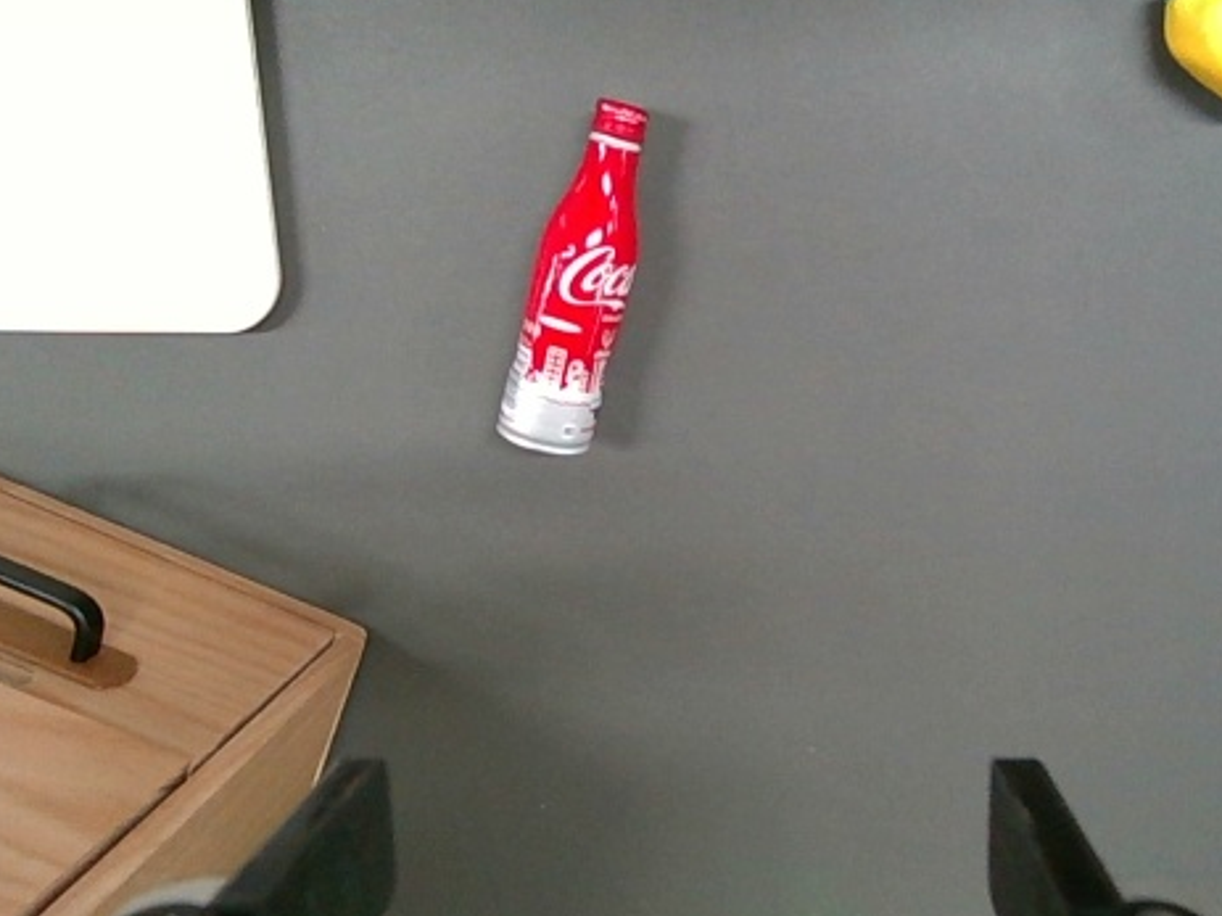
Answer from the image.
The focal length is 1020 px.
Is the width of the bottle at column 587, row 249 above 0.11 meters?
No.
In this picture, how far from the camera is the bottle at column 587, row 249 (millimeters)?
From the lens, the bottle at column 587, row 249 is about 520 millimeters away.
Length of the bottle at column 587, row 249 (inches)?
The overall length of the bottle at column 587, row 249 works out to 7.3 inches.
